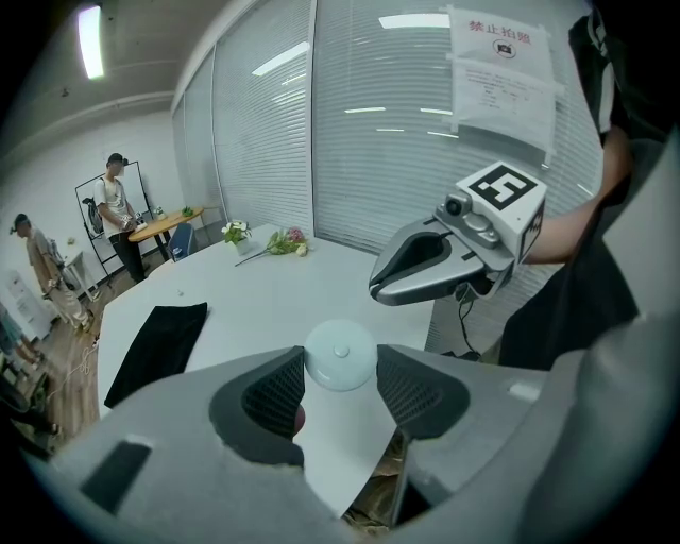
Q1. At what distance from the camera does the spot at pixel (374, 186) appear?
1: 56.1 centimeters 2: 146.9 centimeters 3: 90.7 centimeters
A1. 1

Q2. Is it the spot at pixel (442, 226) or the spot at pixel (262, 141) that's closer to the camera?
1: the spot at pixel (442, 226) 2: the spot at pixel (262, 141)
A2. 1

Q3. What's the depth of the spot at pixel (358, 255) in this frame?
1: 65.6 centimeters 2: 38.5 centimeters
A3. 1

